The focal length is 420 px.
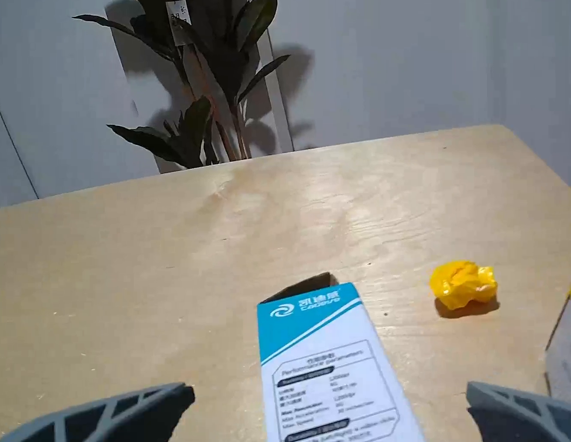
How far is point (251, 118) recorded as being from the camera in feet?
4.99

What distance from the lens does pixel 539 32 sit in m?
1.22

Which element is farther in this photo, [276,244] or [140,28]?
[140,28]

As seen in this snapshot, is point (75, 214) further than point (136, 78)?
No

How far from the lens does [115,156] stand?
1867 millimetres

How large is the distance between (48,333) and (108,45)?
164.8cm

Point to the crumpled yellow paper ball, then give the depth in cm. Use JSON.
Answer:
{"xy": [464, 292], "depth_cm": 19.9}

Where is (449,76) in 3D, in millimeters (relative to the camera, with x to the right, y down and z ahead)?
(596, -545, 1504)

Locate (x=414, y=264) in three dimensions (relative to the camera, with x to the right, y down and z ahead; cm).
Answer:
(8.2, 2.6, 25.8)

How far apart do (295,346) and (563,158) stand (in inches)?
62.50

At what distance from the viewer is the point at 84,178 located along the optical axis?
1949mm

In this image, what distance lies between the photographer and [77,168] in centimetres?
192.8

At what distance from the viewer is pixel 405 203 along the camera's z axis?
341mm

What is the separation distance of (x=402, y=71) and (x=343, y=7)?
1.013 ft

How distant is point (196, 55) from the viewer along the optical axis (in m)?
1.33

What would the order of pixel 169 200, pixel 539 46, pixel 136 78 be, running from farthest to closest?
pixel 136 78, pixel 539 46, pixel 169 200

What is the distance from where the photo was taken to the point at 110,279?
34.2 centimetres

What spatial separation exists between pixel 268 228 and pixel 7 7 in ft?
6.37
